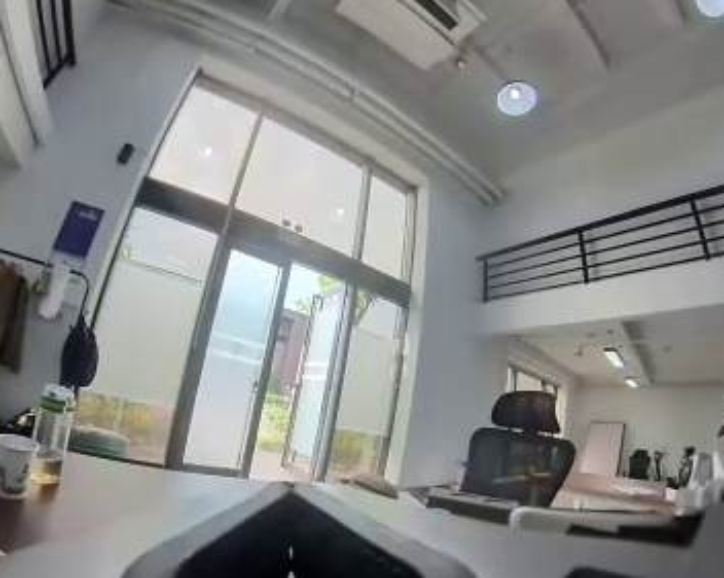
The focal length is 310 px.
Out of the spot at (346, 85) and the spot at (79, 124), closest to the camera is the spot at (79, 124).
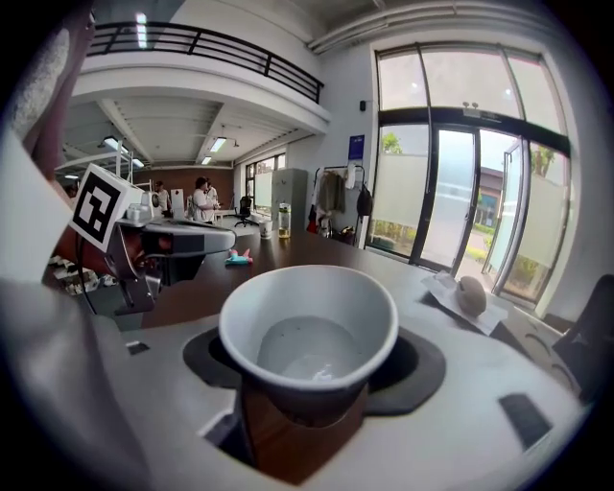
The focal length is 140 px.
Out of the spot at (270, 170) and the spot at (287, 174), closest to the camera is the spot at (287, 174).
